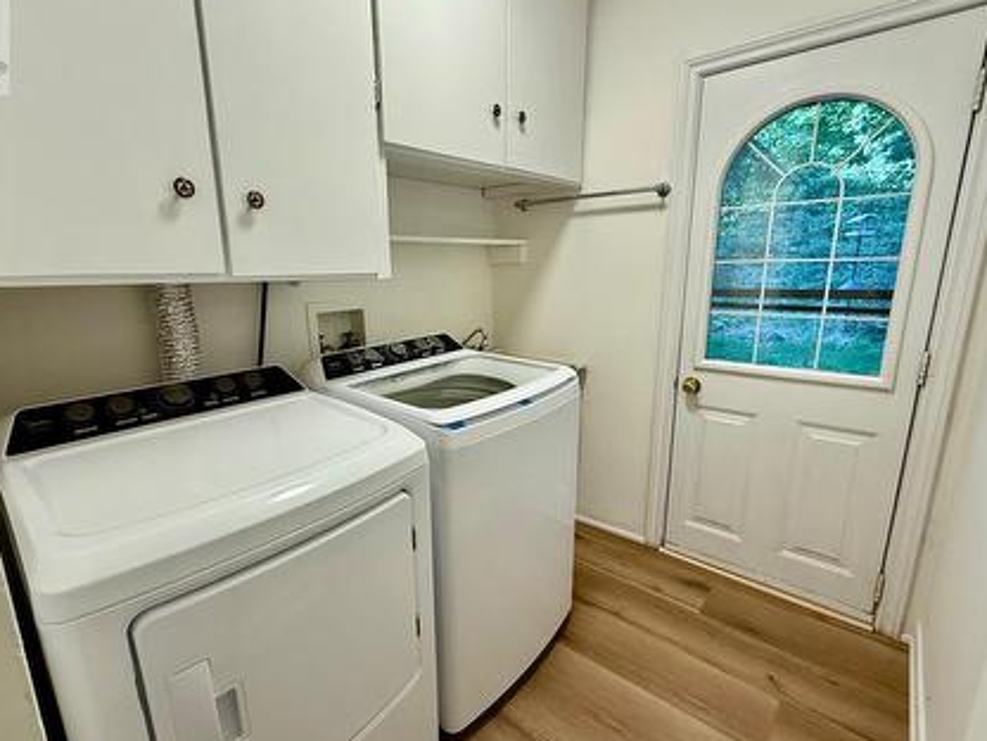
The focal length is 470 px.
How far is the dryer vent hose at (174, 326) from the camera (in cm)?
132.2
